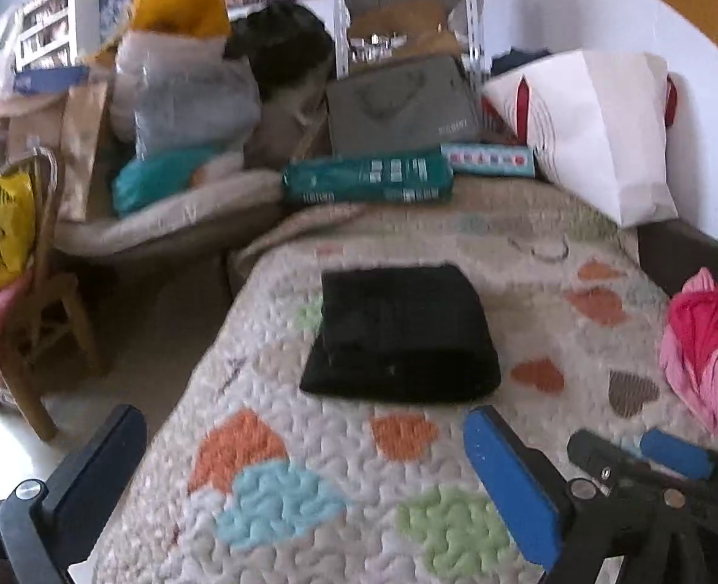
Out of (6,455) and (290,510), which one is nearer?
(290,510)

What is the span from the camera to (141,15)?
58.9 centimetres

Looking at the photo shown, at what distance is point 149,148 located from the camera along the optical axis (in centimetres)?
65.1

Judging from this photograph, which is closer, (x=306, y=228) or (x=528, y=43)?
(x=306, y=228)

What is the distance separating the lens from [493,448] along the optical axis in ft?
0.313

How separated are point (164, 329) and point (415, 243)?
807mm

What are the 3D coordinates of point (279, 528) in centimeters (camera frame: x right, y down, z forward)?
(-5.2, 17.1, 23.0)

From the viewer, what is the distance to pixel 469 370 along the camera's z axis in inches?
12.96

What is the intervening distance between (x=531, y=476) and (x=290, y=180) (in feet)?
2.337

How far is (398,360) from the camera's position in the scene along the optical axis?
1.091 feet

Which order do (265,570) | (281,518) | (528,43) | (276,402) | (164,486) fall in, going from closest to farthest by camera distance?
(265,570), (281,518), (164,486), (276,402), (528,43)

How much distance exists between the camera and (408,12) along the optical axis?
3.081 ft

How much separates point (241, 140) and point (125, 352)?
26.71 inches

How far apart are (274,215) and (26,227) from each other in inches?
23.57

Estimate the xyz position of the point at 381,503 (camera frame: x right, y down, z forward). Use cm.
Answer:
(2.1, 15.8, 25.2)

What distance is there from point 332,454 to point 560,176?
0.692 m

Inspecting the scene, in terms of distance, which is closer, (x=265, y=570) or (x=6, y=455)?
(x=265, y=570)

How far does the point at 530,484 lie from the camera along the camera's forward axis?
7.4cm

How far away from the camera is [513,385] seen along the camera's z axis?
365 mm

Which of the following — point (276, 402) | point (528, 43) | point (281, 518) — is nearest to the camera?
point (281, 518)

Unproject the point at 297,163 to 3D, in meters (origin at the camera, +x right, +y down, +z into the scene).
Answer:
(-0.127, -0.275, 0.768)

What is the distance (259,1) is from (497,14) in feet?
4.813

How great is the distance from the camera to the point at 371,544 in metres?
0.221
